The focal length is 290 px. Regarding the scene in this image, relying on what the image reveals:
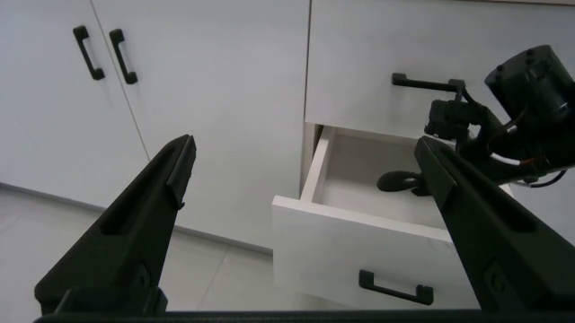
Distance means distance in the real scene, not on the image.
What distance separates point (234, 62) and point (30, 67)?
1.614ft

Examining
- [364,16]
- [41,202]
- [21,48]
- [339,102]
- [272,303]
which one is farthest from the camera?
[41,202]

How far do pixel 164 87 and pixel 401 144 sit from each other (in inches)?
22.56

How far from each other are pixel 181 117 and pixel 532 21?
0.593 m

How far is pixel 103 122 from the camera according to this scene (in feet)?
2.238

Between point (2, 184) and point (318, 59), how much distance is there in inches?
51.48

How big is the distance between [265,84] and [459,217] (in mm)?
462

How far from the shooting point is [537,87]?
26.7cm

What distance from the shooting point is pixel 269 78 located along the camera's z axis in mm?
510

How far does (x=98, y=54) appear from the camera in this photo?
0.570m

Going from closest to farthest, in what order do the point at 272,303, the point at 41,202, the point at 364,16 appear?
1. the point at 364,16
2. the point at 272,303
3. the point at 41,202

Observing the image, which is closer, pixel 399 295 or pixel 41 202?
pixel 399 295

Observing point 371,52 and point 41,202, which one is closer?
point 371,52

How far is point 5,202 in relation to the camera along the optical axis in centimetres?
105.1

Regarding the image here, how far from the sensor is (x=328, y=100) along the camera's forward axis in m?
0.510

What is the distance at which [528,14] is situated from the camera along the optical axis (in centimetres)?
36.9

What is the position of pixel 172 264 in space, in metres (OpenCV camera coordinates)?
(-0.353, 0.291, 0.895)

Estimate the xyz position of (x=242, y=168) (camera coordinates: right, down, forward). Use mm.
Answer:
(-104, -2, 659)

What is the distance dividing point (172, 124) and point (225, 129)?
0.411 ft

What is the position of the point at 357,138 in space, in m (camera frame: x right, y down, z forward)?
(0.181, -0.080, 0.771)

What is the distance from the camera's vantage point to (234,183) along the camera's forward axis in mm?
694

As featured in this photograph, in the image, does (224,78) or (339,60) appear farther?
(224,78)

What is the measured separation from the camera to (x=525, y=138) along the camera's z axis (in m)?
0.299
